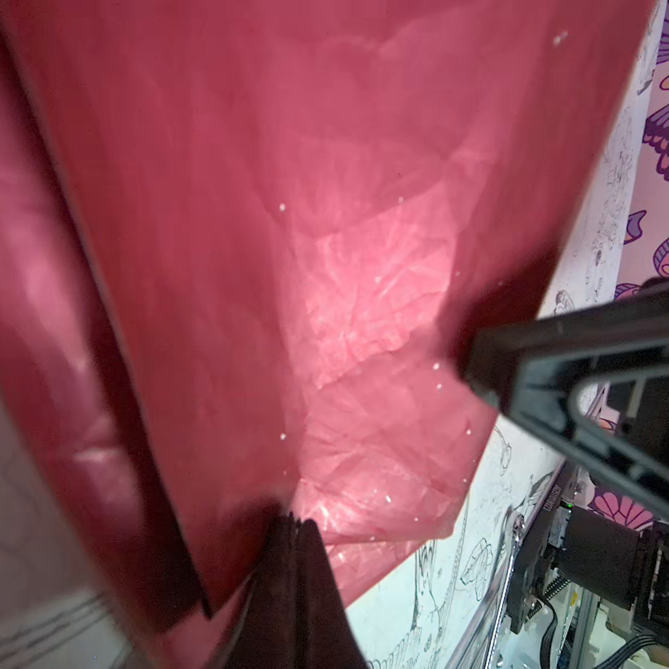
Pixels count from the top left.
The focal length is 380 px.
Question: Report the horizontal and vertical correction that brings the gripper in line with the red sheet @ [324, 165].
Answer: 1 cm right and 8 cm up

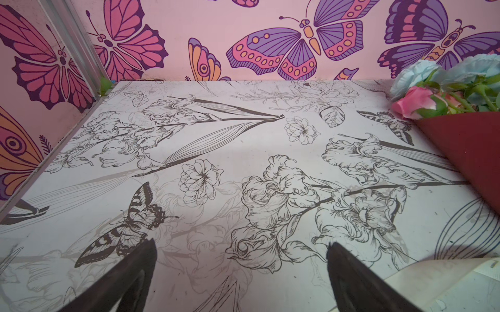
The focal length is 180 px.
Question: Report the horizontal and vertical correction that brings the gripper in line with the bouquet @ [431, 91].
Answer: 31 cm right and 4 cm up

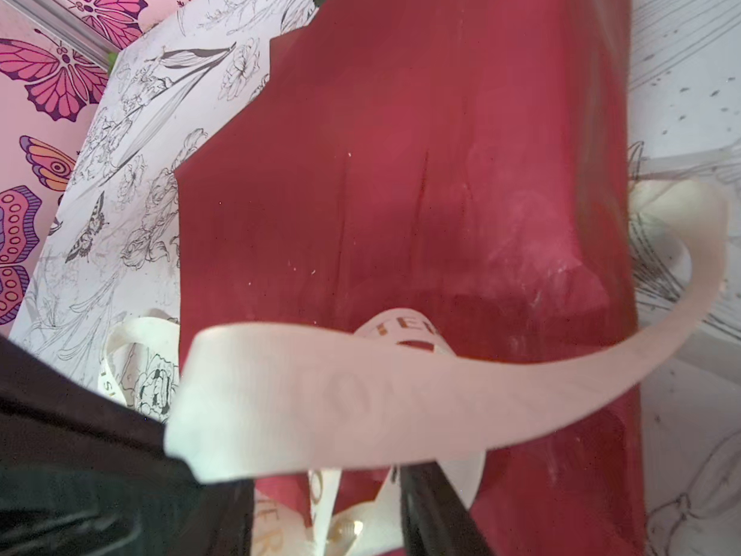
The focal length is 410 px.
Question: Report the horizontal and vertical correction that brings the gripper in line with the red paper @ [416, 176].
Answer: 4 cm right and 3 cm up

